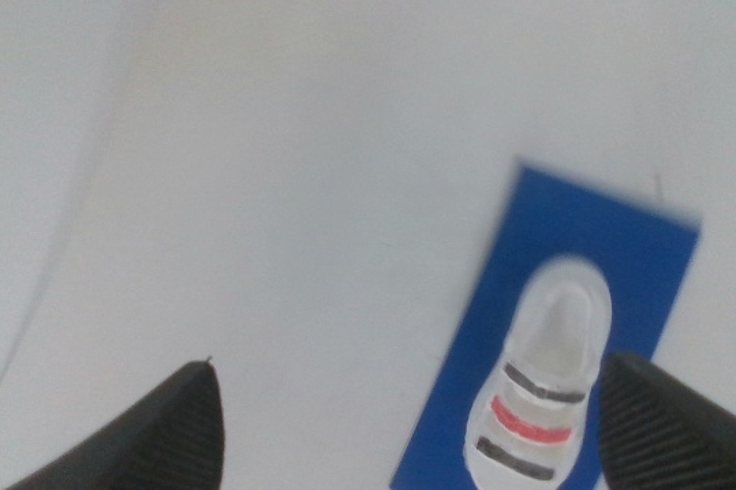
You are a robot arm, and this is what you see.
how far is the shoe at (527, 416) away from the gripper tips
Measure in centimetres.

23.2

